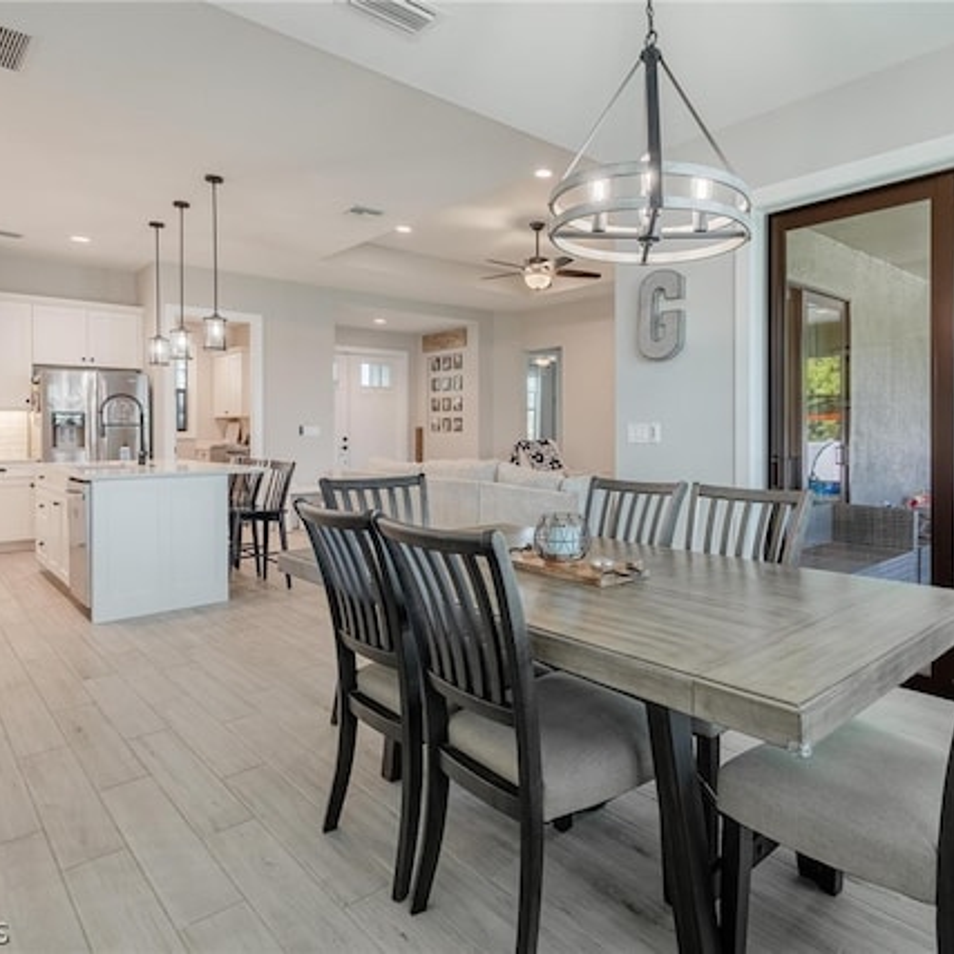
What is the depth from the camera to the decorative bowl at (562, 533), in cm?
218.9
